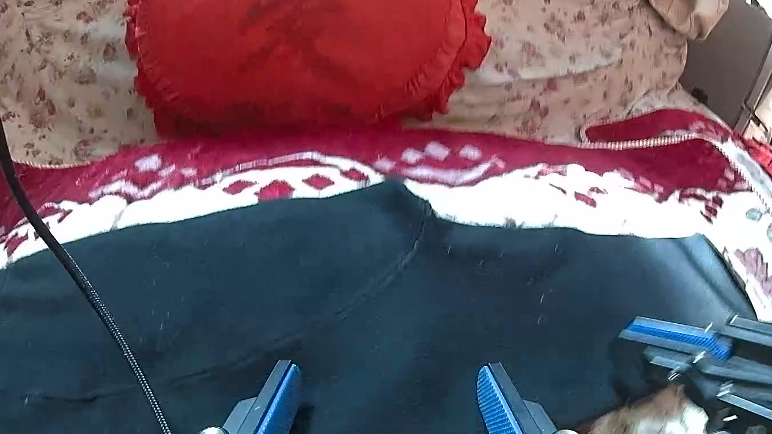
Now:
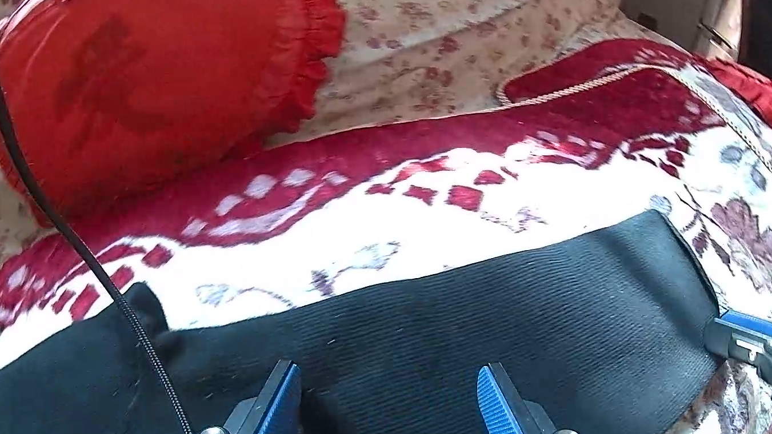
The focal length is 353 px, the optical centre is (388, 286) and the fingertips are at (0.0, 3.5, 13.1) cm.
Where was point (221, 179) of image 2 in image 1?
[394, 137]
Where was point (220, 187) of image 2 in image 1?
[397, 142]
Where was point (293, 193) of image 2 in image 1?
[468, 163]
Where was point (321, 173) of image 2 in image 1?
[487, 156]
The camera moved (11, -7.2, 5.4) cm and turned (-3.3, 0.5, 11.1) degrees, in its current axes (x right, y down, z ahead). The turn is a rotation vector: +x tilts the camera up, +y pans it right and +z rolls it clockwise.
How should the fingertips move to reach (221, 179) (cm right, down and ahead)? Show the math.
In image 1: (394, 137)
Lens distortion: too large to triangulate
Depth ≈ 25.6 cm
Right of the camera ≈ -13.7 cm
Down from the camera ≈ -8.8 cm
From the fingertips = (right, down, depth) - fingertips = (-13.7, -8.8, 25.6) - (0.0, 3.5, 13.1) = (-13.7, -12.3, 12.5) cm
Between the fingers? no
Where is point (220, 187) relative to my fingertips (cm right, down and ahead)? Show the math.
In image 1: (397, 142)
Lens distortion: too large to triangulate
Depth ≈ 24.8 cm
Right of the camera ≈ -13.3 cm
Down from the camera ≈ -7.8 cm
From the fingertips = (right, down, depth) - fingertips = (-13.3, -7.8, 24.8) - (0.0, 3.5, 13.1) = (-13.3, -11.3, 11.7) cm
Between the fingers? no
